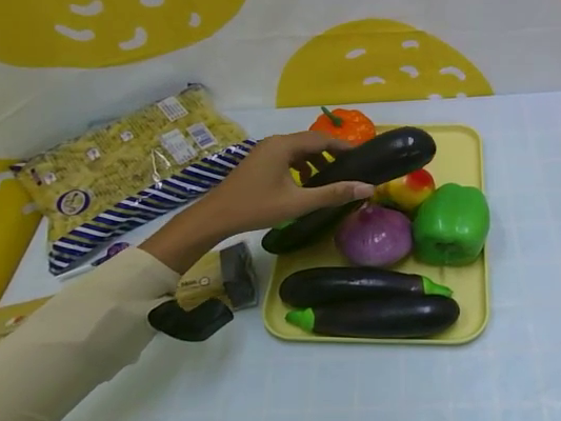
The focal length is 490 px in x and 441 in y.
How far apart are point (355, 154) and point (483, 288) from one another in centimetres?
20.3

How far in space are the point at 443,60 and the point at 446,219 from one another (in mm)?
278

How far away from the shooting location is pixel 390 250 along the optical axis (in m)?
0.47

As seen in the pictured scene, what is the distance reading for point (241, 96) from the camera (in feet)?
2.35

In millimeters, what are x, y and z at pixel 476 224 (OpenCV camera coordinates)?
(182, 16, 436)

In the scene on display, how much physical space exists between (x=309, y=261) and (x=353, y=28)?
31.9cm

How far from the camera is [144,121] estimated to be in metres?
0.67

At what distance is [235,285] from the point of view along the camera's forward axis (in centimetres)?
51.0

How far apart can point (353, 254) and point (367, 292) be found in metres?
0.04

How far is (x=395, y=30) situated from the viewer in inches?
22.61

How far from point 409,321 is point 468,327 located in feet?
0.19

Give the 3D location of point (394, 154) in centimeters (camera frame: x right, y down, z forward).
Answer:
(9.0, -5.1, 38.5)

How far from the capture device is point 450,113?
61.5cm

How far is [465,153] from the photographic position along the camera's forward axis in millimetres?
552

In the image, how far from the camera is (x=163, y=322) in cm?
40.6

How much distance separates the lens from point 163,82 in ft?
2.33

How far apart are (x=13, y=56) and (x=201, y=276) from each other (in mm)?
343

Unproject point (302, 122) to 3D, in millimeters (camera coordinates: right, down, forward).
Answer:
(30, -134, 683)
